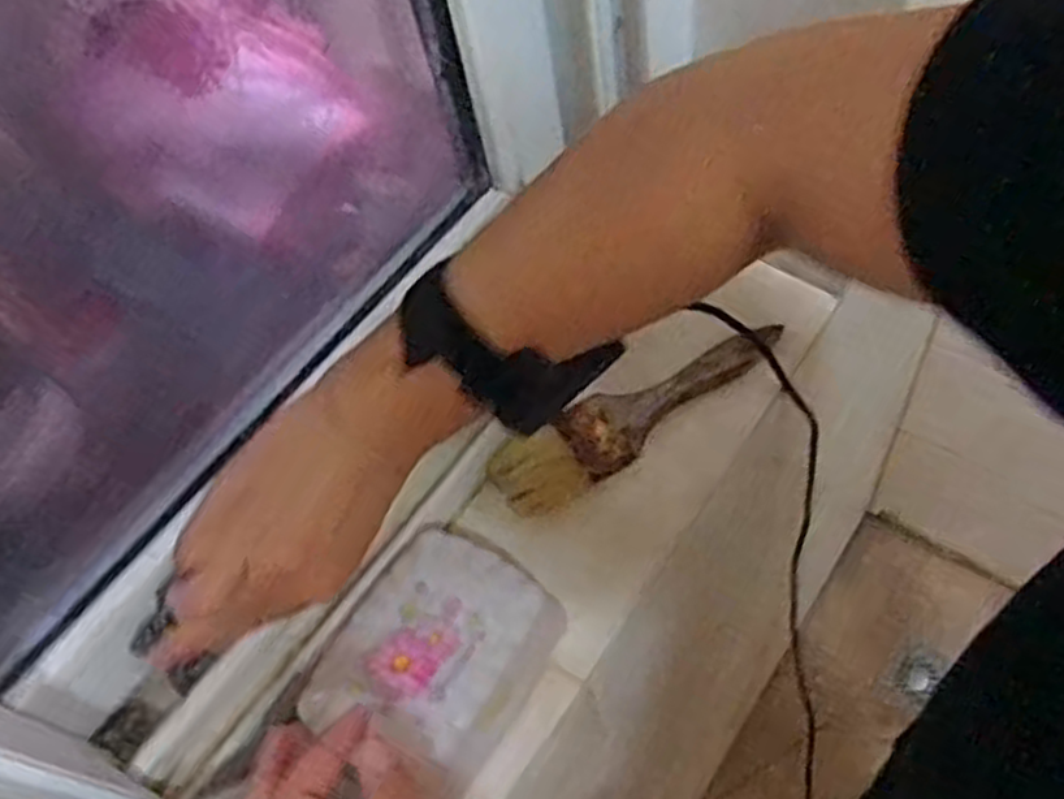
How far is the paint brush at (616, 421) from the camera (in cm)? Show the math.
Edge pixels: (494, 488), (782, 333)
Real size across the view ≈ 18.0 cm
Apparent size = sqrt((782 - 494)^2 + (488 - 333)^2) = 327 px
Focal length ≈ 950 px
Distance from the camera = focal length * real size / apparent size = 950 * 18.0 / 327 = 52.3 cm
